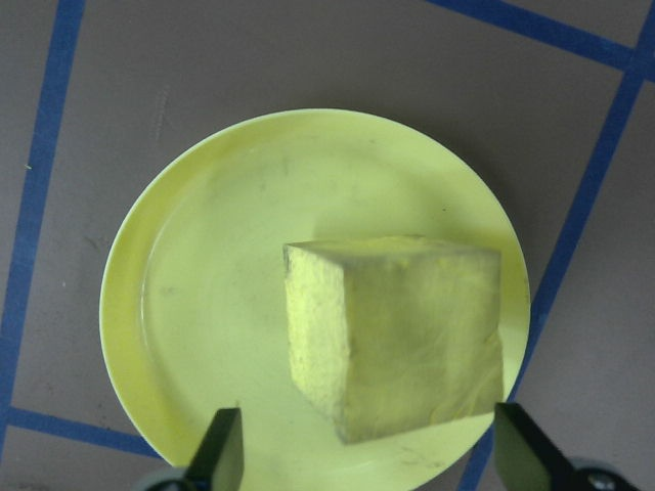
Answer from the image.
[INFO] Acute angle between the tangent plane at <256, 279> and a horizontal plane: 1°
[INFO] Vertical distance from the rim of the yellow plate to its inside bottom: 1.5 centimetres
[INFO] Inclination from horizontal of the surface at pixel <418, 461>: 33°
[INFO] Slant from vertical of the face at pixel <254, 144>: 62°
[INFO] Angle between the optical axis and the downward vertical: 13°
